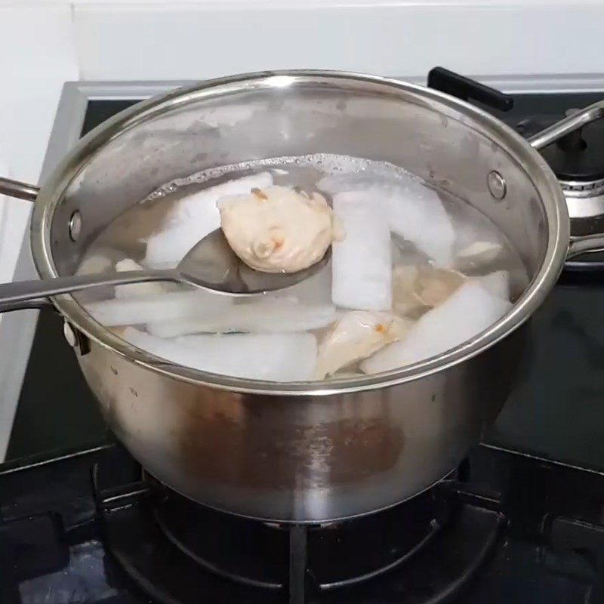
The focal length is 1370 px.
Operator: What distance is the black pan handle at 468,89 from the camera at, in cm? Roughly is fine. Format: JSON
Robot: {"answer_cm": 79}
Operator: distance the black pan handle at 468,89 and the sliced daikon radish at 237,353
Measure in cm. Roughly is fine. Format: JSON
Robot: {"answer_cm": 25}
Operator: Looking at this photo, what's the depth of the sliced daikon radish at 237,353, in cm? Roughly is fine. Format: JSON
Robot: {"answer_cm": 63}
